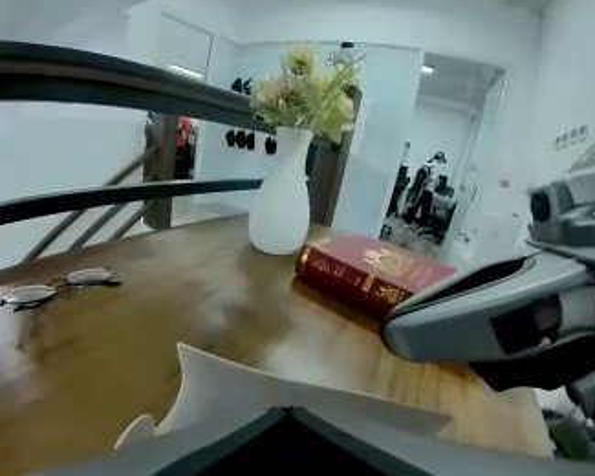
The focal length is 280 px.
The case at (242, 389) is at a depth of 18.1 centimeters.
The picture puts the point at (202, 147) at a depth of 364.5 centimeters.
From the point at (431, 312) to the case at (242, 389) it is 14.2 centimeters.
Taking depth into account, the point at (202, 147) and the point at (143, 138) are 182.7 centimeters apart.
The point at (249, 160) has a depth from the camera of 373.0 centimeters.
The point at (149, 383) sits 16.3 centimeters from the camera.
